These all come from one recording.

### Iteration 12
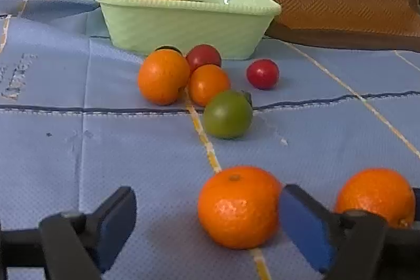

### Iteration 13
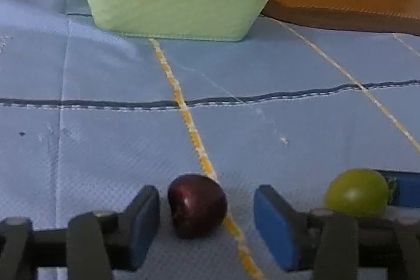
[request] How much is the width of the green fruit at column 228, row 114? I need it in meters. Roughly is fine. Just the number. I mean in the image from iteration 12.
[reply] 0.03
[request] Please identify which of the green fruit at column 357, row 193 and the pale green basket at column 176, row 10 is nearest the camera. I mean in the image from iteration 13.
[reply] green fruit
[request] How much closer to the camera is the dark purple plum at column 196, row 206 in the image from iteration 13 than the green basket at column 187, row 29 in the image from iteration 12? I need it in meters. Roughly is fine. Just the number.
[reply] 0.19
